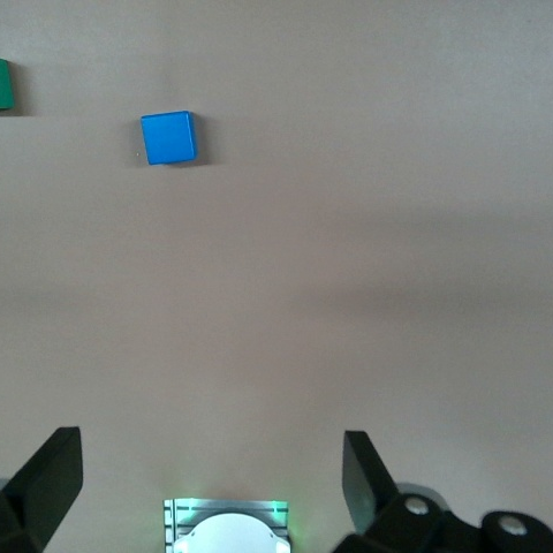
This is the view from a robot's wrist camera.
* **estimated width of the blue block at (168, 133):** 0.05 m.
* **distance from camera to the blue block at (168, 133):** 0.45 m.
